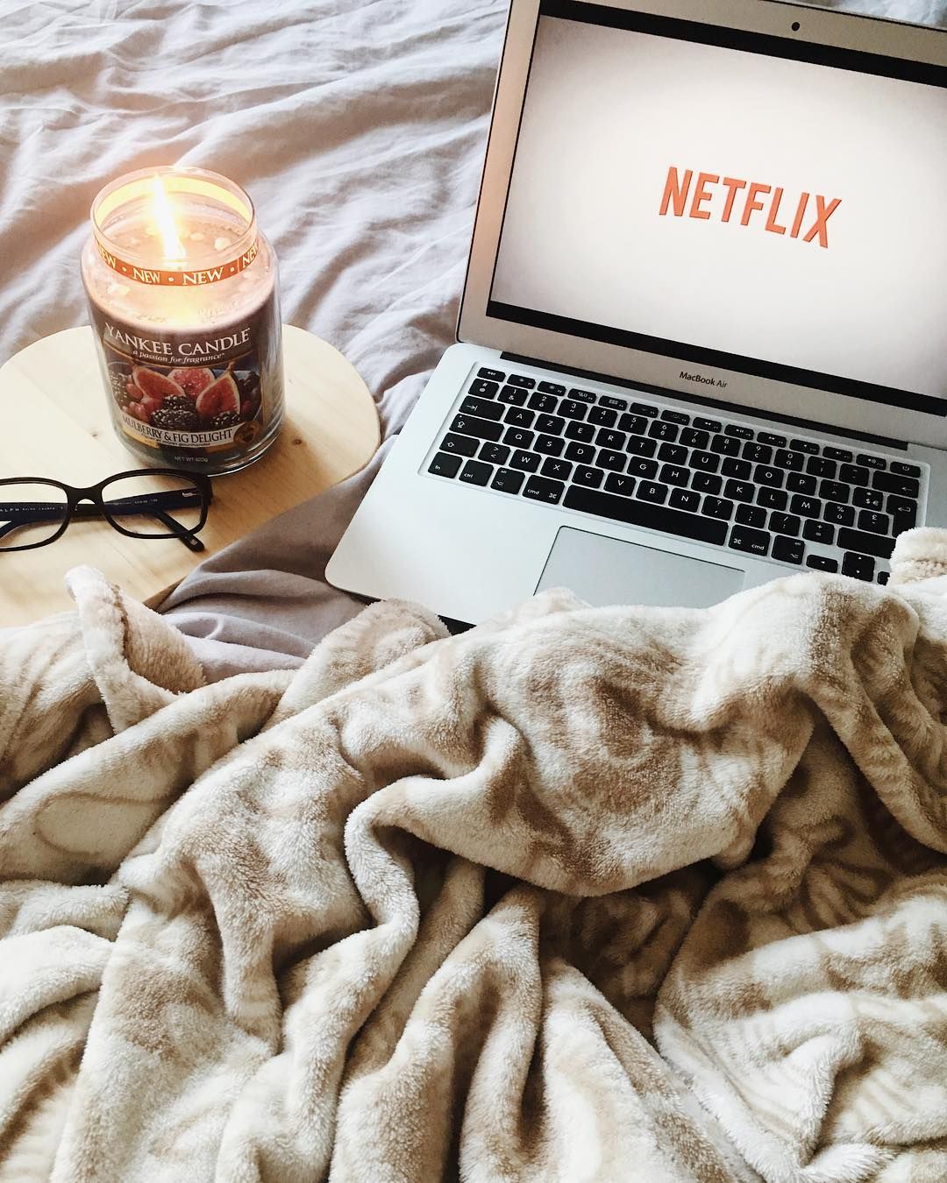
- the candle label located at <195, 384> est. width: 90 mm.
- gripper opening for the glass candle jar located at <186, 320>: 94 mm.
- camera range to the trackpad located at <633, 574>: 933 mm.
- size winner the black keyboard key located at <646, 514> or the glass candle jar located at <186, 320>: The glass candle jar.
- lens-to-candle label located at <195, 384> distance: 884 mm.
